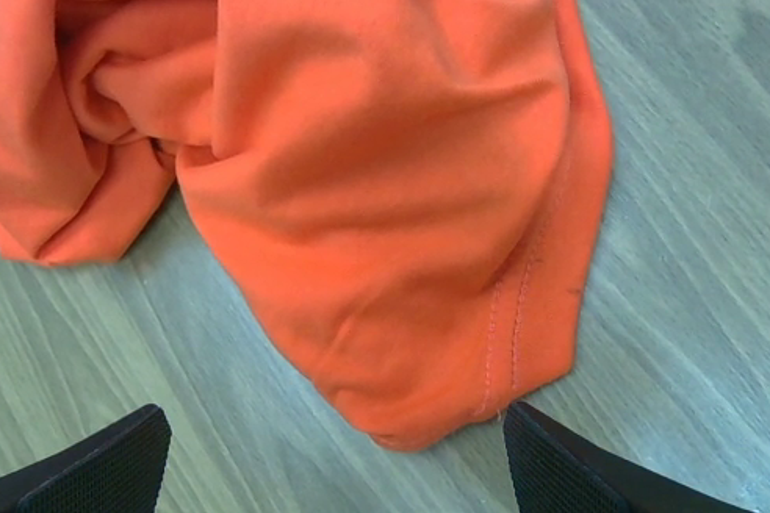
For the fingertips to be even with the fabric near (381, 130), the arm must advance 80 millimetres.
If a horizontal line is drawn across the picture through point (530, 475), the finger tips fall above it.
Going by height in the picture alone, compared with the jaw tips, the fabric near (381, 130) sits higher.
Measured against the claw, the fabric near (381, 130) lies right.
